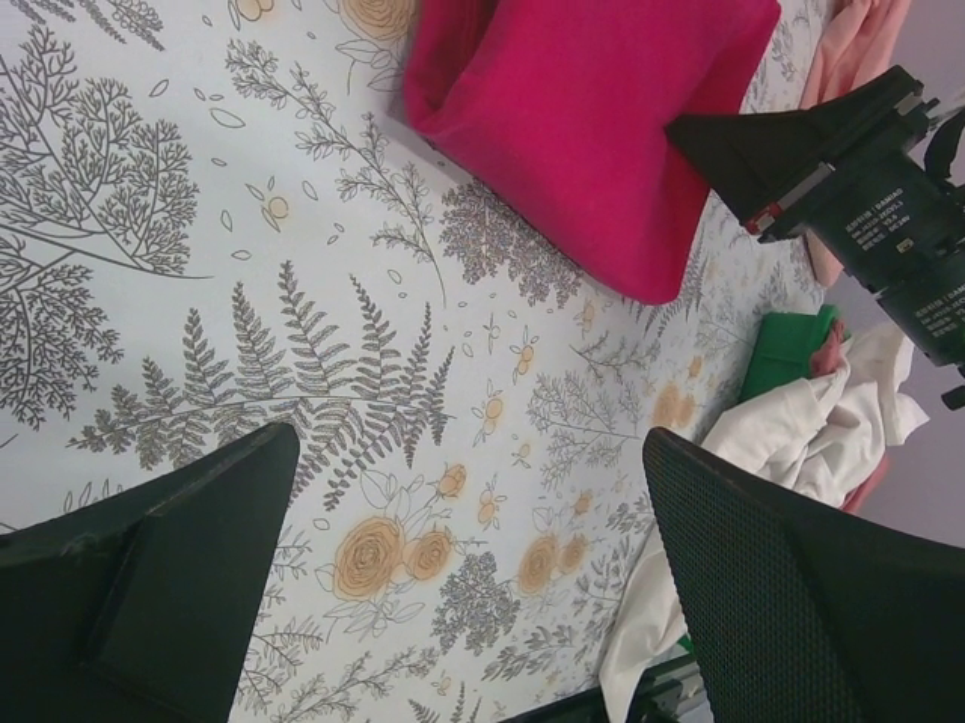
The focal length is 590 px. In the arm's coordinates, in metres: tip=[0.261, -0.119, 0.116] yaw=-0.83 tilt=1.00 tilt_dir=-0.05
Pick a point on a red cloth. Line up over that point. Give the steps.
Red cloth: at (551, 98)
Spot straight below the gripper: (262, 370)
Offset right in the image: about 0.116 m
Offset up in the image: about 0.103 m
Image right, in the arm's axes = (cos(yaw), sin(yaw)) = (cos(-0.83), sin(-0.83)) = (0.675, -0.738)
Image up, in the arm's axes = (-sin(yaw), cos(yaw)) = (0.738, 0.675)
Move = offset right * image right + offset up * image up = 0.116 * (0.675, -0.738) + 0.103 * (0.738, 0.675) = (0.154, -0.016) m
Goal = tip + move = (0.261, -0.119) + (0.154, -0.016) = (0.415, -0.135) m
Distance to move = sqrt(0.154^2 + (-0.016)^2) = 0.155 m
Already lined up (within 0.02 m)? 0.155 >= 0.02, so no
